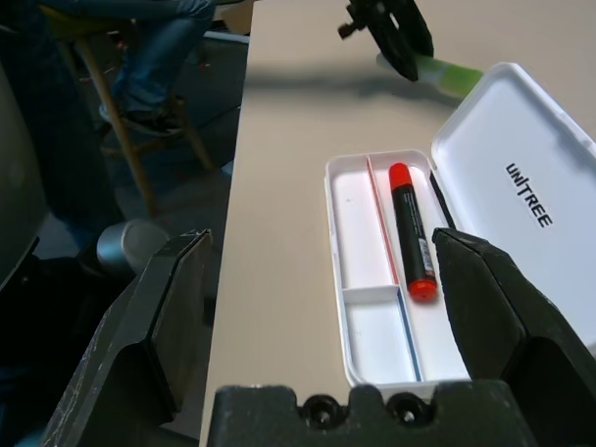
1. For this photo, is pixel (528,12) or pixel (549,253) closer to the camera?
pixel (549,253)
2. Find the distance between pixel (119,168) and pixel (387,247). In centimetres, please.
171.0
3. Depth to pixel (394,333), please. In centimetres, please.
23.1
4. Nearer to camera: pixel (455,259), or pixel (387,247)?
pixel (455,259)
